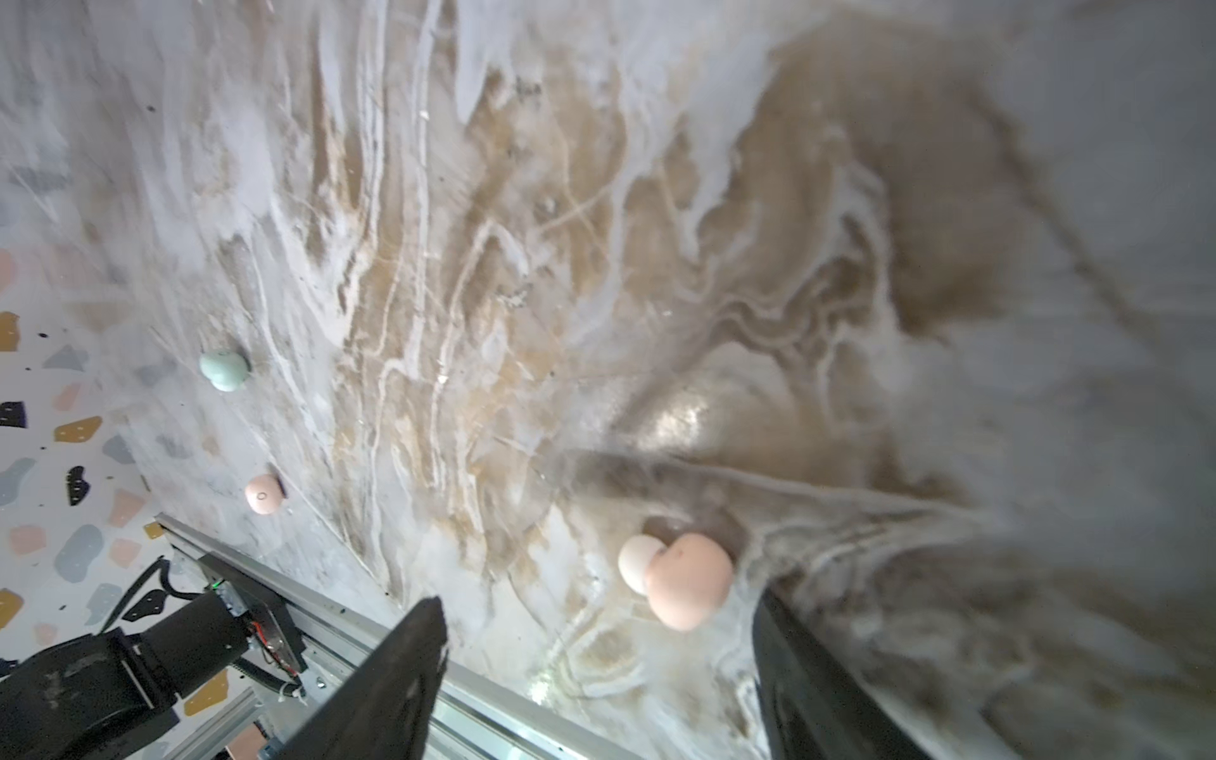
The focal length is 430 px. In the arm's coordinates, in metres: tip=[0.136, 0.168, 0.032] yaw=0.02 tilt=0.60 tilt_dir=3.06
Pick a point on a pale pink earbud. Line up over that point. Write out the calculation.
Pale pink earbud: pixel (691, 586)
Where the gripper would land: (632, 565)
Offset right in the image ≈ 0.016 m
Offset up in the image ≈ 0.006 m, ignoring height (the point only appears below the landing spot because of the viewpoint)
Image right, in the arm's axes = (cos(yaw), sin(yaw)) = (cos(0.02), sin(0.02)) = (1.000, 0.020)
Image up, in the arm's axes = (-sin(yaw), cos(yaw)) = (-0.020, 1.000)
Move = offset right · image right + offset up · image up = 0.016 · (1.000, 0.020) + 0.006 · (-0.020, 1.000) = (0.016, 0.006) m
Target = tip + move = (0.136, 0.168) + (0.016, 0.006) = (0.152, 0.174) m
Distance to move = √(0.016² + 0.006²) = 0.017 m
Lined up to begin with (within 0.02 m)? 0.017 < 0.02, so yes
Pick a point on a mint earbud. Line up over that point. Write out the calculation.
Mint earbud: pixel (223, 372)
Where the gripper would land: (632, 565)
Offset right in the image ≈ -0.213 m
Offset up in the image ≈ 0.005 m
Image right, in the arm's axes = (cos(yaw), sin(yaw)) = (cos(0.02), sin(0.02)) = (1.000, 0.020)
Image up, in the arm's axes = (-sin(yaw), cos(yaw)) = (-0.020, 1.000)
Move = offset right · image right + offset up · image up = -0.213 · (1.000, 0.020) + 0.005 · (-0.020, 1.000) = (-0.213, 0.001) m
Target = tip + move = (0.136, 0.168) + (-0.213, 0.001) = (-0.077, 0.169) m
Distance to move = √((-0.213)² + 0.001²) = 0.213 m
Lined up to begin with (within 0.02 m)? 0.213 ≥ 0.02, so no
